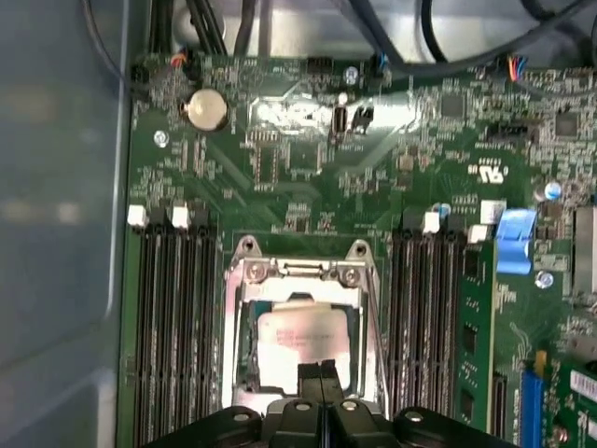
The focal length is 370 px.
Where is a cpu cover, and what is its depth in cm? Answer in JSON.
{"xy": [304, 273], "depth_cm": 17.9}
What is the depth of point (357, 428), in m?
0.09
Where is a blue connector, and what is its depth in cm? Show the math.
Position in the image: (515, 241)
Endpoints: (511, 273), (517, 208)
Apparent size = √((517 − 511)² + (273 − 208)²) = 65 px
Actual size ≈ 3.1 cm
Depth = focal length × actual size / apparent size = 370 × 3.1 / 65 = 17.6 cm
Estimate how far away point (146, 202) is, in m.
0.19
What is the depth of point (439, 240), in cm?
17.7
